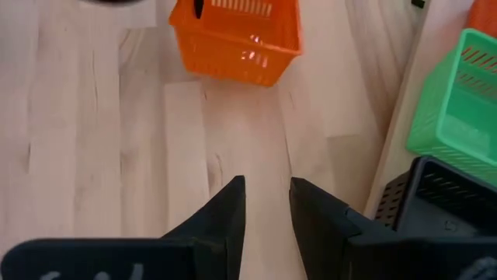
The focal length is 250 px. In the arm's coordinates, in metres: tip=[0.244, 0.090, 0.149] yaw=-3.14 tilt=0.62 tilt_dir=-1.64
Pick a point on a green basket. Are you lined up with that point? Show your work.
Green basket: at (470, 139)
Going straight down, the gripper lands at: (249, 198)
Gap right in the image ≈ 0.254 m
Gap up in the image ≈ 0.067 m
Image right, in the arm's axes = (cos(yaw), sin(yaw)) = (cos(-3.14), sin(-3.14)) = (-1.000, -0.002)
Image up, in the arm's axes = (-sin(yaw), cos(yaw)) = (0.002, -1.000)
Move = gap right · image right + gap up · image up = 0.254 · (-1.000, -0.002) + 0.067 · (0.002, -1.000) = (-0.254, -0.068) m
Goal = tip + move = (0.244, 0.090) + (-0.254, -0.068) = (-0.010, 0.022) m
Length of the move = √((-0.254)² + (-0.068)²) = 0.263 m
Lined up (within 0.02 m)? 0.263 ≥ 0.02, so no
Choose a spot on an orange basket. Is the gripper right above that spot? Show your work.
Orange basket: at (241, 45)
Going straight down, the gripper lands at: (249, 198)
Gap right in the image ≈ -0.012 m
Gap up in the image ≈ 0.129 m
Image right, in the arm's axes = (cos(yaw), sin(yaw)) = (cos(-3.14), sin(-3.14)) = (-1.000, -0.002)
Image up, in the arm's axes = (-sin(yaw), cos(yaw)) = (0.002, -1.000)
Move = gap right · image right + gap up · image up = -0.012 · (-1.000, -0.002) + 0.129 · (0.002, -1.000) = (0.012, -0.129) m
Goal = tip + move = (0.244, 0.090) + (0.012, -0.129) = (0.256, -0.039) m
Length of the move = √(0.012² + (-0.129)²) = 0.130 m
Lined up (within 0.02 m)? 0.130 ≥ 0.02, so no
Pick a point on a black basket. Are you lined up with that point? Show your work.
Black basket: at (437, 203)
Going straight down, the gripper lands at: (249, 198)
Gap right in the image ≈ 0.170 m
Gap up in the image ≈ -0.005 m
Image right, in the arm's axes = (cos(yaw), sin(yaw)) = (cos(-3.14), sin(-3.14)) = (-1.000, -0.002)
Image up, in the arm's axes = (-sin(yaw), cos(yaw)) = (0.002, -1.000)
Move = gap right · image right + gap up · image up = 0.170 · (-1.000, -0.002) + (-0.005) · (0.002, -1.000) = (-0.170, 0.005) m
Goal = tip + move = (0.244, 0.090) + (-0.170, 0.005) = (0.074, 0.095) m
Length of the move = √((-0.170)² + 0.005²) = 0.170 m
Lined up (within 0.02 m)? 0.170 ≥ 0.02, so no
